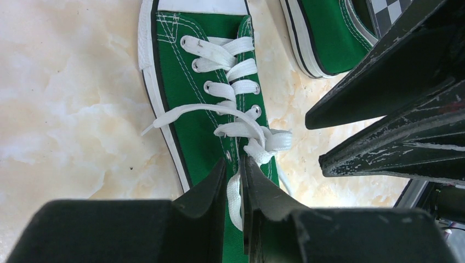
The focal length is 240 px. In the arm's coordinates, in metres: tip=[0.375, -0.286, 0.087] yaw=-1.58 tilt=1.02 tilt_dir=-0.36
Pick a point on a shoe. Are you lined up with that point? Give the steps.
Shoe: pixel (330, 24)
Where the gripper would land if lowered straight down: (197, 157)
Error right in the image ≈ 0.111 m
Error up in the image ≈ 0.125 m
Image right, in the arm's axes = (cos(yaw), sin(yaw)) = (cos(-1.58), sin(-1.58)) = (-0.009, -1.000)
Image up, in the arm's axes = (-sin(yaw), cos(yaw)) = (1.000, -0.009)
Move = error right × image right + error up × image up = 0.111 × (-0.009, -1.000) + 0.125 × (1.000, -0.009) = (0.124, -0.112) m
New position = tip + move = (0.375, -0.286) + (0.124, -0.112) = (0.499, -0.398) m
Length of the move = √(0.124² + (-0.112)²) = 0.167 m
Lined up (within 0.02 m)? 0.167 ≥ 0.02, so no
